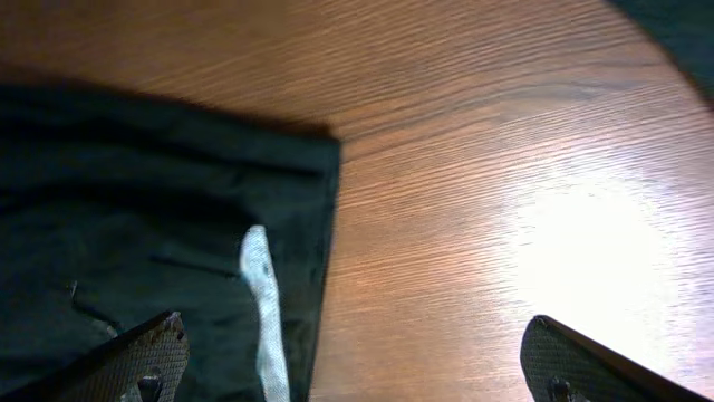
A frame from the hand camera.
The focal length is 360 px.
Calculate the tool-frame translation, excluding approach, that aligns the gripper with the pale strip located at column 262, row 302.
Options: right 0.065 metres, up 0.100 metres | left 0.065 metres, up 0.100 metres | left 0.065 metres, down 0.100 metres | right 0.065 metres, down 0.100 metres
left 0.065 metres, down 0.100 metres
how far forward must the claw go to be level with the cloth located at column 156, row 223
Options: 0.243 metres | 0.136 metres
0.136 metres
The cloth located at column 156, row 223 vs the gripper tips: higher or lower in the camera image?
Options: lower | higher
higher
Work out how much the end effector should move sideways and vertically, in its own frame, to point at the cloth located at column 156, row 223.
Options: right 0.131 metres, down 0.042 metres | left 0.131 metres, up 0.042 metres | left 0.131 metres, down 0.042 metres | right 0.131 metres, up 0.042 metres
left 0.131 metres, down 0.042 metres
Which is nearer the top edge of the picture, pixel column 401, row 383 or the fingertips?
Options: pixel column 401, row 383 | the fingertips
the fingertips
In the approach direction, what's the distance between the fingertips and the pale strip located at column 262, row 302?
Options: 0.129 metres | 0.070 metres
0.129 metres
